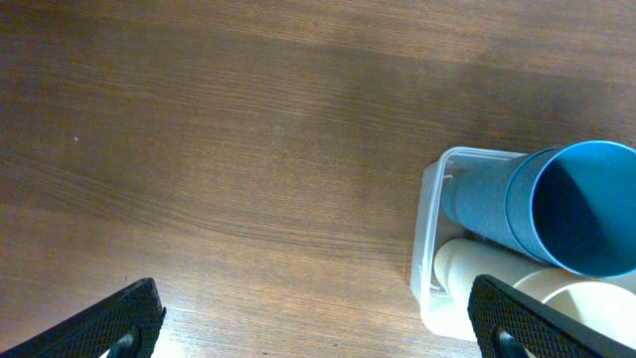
Input: The spot at [368, 188] is less than 300 mm from camera, true?
(A) No (B) Yes
Output: (A) No
Input: From the camera, how far is the spot at [450, 174]?
(A) 2057 mm (B) 1190 mm (C) 688 mm (D) 398 mm
Output: (D) 398 mm
Input: Where along the depth axis is the spot at [333, 65], counting from the camera?
(A) 629 mm (B) 429 mm (C) 293 mm
Output: (B) 429 mm
Input: How far off is the spot at [472, 85] from whoever took this picture?
(A) 211 mm (B) 420 mm
Output: (B) 420 mm
Input: Where along the depth axis is the spot at [517, 134], counting from the camera?
(A) 609 mm (B) 282 mm (C) 414 mm
Output: (C) 414 mm
